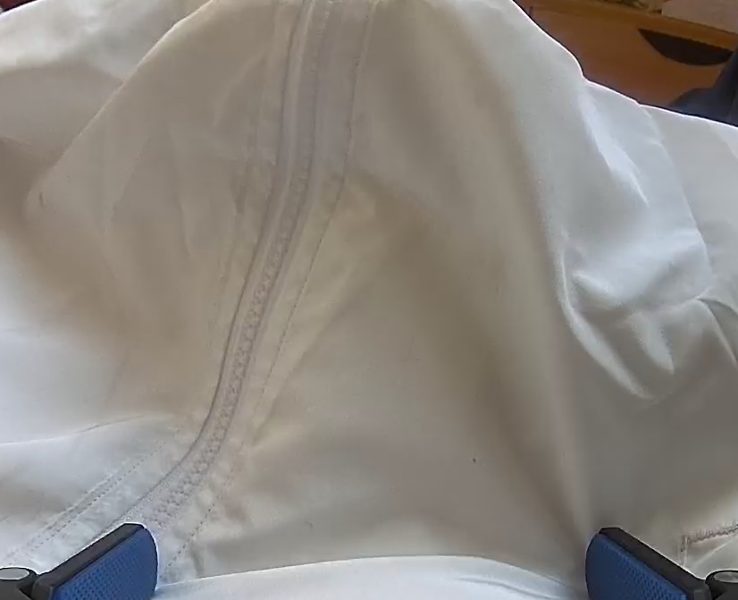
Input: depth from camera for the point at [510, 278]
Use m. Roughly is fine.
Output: 0.13 m.
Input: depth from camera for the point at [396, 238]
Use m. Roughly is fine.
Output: 0.14 m.
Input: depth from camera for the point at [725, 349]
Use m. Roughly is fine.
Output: 0.13 m.
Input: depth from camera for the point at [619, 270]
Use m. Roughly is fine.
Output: 0.13 m.
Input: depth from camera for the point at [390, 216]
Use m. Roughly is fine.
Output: 0.14 m.
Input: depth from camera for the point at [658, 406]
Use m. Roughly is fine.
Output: 0.13 m.
